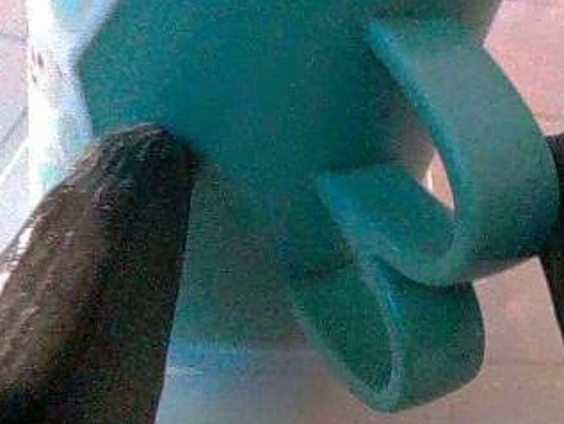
The image puts the spot at pixel x=116, y=275 at a depth of 71 mm.
As the crow flies, the spot at pixel x=548, y=212 to the spot at pixel x=185, y=118 is 47 mm.
The spot at pixel x=45, y=66 and the spot at pixel x=137, y=227 are 41 mm apart.
The camera sees the spot at pixel x=137, y=227 at a depth of 77 mm.
The depth of the spot at pixel x=45, y=66 is 106 mm.
